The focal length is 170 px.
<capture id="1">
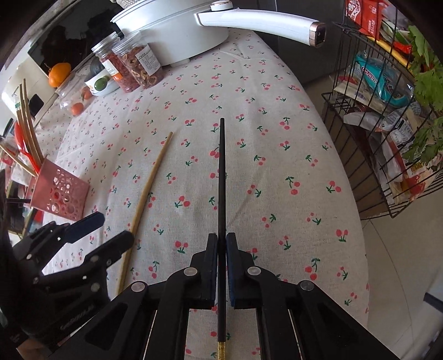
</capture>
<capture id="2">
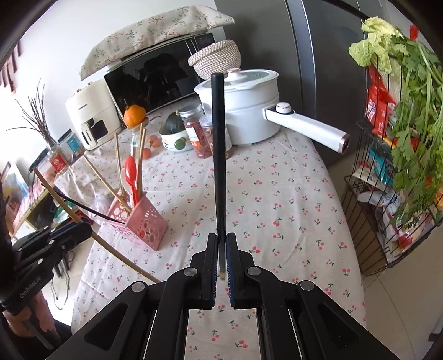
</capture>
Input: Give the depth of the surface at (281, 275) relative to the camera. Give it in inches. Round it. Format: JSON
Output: {"value_in": 9}
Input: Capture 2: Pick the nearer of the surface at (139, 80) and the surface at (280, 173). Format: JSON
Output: {"value": "surface at (280, 173)"}
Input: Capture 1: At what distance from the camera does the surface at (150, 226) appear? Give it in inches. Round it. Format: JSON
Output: {"value_in": 7}
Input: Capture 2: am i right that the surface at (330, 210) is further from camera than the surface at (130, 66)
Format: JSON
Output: {"value": false}
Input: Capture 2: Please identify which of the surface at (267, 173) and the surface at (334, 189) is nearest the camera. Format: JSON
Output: {"value": "surface at (334, 189)"}
